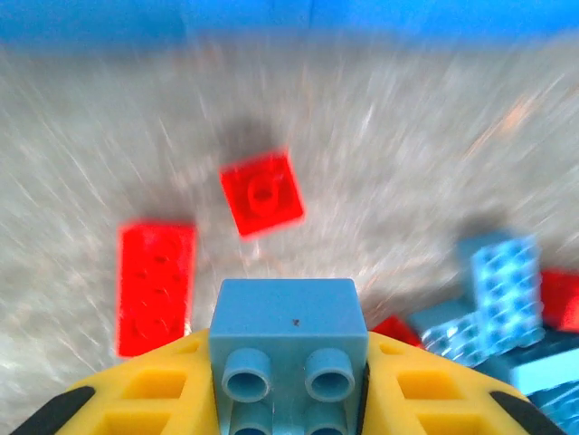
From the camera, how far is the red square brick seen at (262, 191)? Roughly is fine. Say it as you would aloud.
sixteen centimetres

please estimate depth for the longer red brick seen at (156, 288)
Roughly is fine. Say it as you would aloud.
seventeen centimetres

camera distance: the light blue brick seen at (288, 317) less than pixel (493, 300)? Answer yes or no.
yes

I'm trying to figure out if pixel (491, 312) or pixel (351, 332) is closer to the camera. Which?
pixel (351, 332)

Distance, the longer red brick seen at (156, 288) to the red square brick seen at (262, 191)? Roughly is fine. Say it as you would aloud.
seven centimetres

